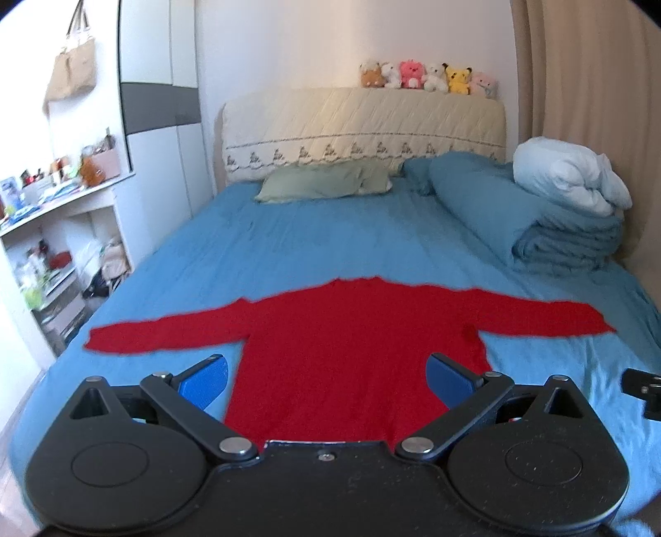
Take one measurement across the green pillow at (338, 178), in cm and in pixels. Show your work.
Real size ≈ 72.2 cm
Opposite edges: (262, 185), (388, 175)
Size in the image = sqrt((388 - 262)^2 + (185 - 175)^2) = 126 px
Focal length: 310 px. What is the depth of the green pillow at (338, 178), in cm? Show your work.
Depth = focal length * real size / size in the image = 310 * 72.2 / 126 = 177.6 cm
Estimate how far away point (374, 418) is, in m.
0.444
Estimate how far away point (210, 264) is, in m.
1.014
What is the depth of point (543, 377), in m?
0.478
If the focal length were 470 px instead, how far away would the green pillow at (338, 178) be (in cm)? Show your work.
Depth = focal length * real size / size in the image = 470 * 72.2 / 126 = 269.3 cm
